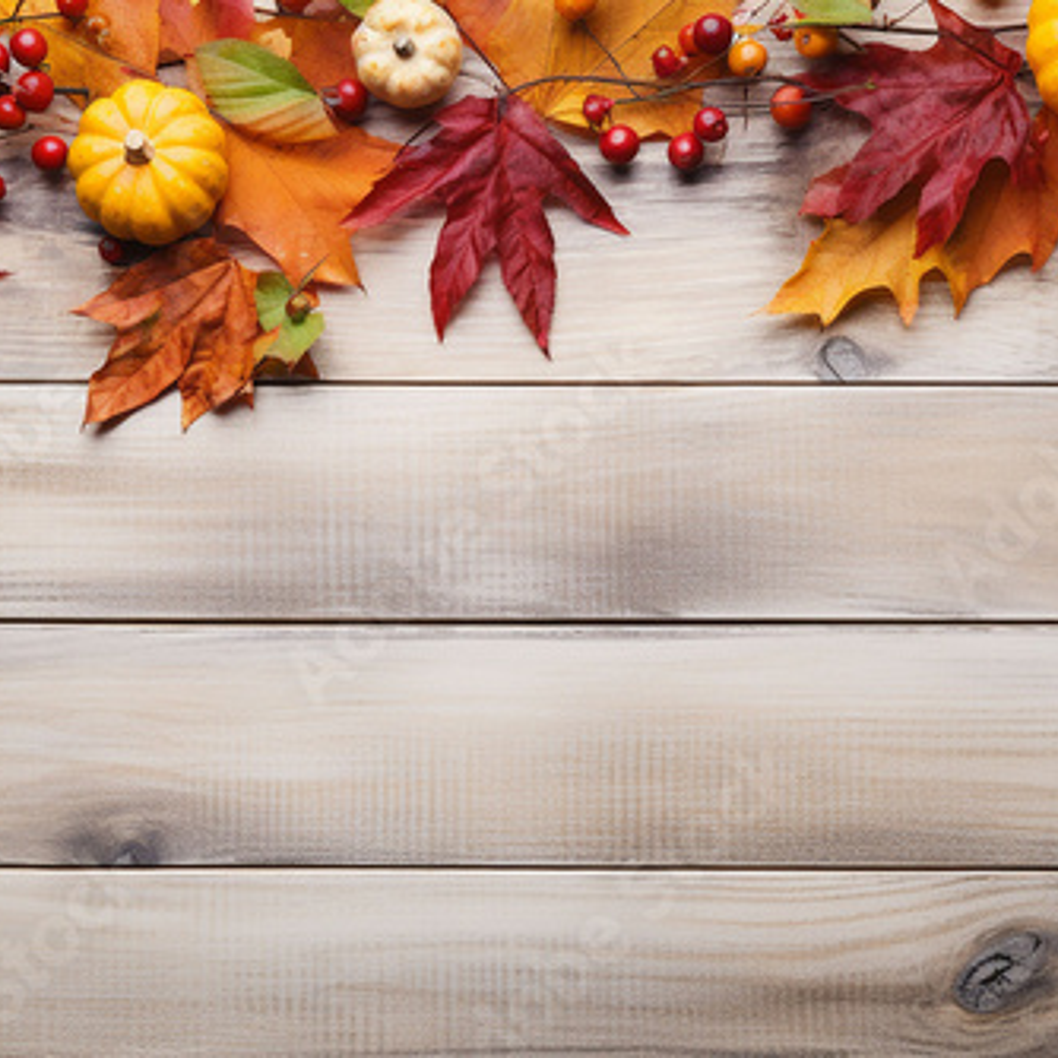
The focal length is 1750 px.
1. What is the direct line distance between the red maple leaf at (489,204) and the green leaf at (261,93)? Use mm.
Estimated: 96 mm.
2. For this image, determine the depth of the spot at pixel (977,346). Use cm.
Estimated at 68.4 cm.
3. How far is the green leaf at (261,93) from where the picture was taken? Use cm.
The camera is 66.5 cm from the green leaf at (261,93).
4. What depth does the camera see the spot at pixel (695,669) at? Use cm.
The depth is 68.3 cm.
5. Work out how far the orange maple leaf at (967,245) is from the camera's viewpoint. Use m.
0.676 m or so.
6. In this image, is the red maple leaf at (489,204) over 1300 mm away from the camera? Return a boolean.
False
